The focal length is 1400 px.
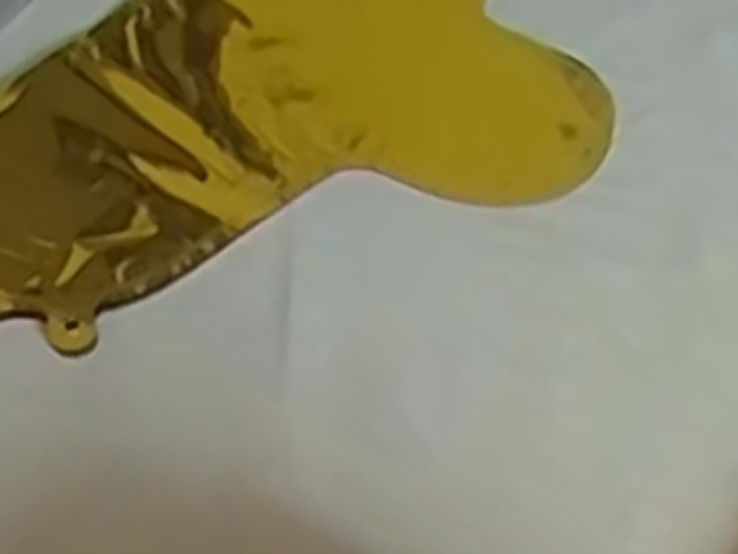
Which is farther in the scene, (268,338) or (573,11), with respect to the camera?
(573,11)

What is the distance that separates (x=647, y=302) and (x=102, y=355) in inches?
6.93

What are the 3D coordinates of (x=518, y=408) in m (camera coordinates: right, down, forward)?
(0.044, 0.040, 0.444)

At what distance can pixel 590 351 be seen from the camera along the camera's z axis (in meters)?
0.46

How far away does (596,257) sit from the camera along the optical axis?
48.7 cm

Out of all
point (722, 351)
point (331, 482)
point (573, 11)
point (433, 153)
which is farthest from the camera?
point (573, 11)

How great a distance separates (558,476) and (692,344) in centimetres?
6.8

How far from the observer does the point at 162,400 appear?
1.415 ft

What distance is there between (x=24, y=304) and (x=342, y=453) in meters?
0.11

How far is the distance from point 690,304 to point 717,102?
103 mm

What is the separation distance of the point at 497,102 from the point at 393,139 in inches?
1.76

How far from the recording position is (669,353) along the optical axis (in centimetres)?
46.0

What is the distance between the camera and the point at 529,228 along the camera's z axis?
494 millimetres

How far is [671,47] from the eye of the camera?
0.57 meters

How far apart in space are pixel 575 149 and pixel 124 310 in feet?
0.58

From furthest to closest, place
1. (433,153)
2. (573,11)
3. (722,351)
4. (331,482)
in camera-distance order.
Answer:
(573,11), (433,153), (722,351), (331,482)

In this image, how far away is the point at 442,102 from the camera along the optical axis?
1.739ft

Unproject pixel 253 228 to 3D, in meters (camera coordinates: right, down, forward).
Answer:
(-0.039, -0.017, 0.480)

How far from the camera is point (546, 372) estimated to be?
453mm

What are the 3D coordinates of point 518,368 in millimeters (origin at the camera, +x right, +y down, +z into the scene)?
(45, 28, 453)

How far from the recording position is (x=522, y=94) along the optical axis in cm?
53.8

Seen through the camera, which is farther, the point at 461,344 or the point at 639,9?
the point at 639,9

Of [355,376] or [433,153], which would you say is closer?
[355,376]
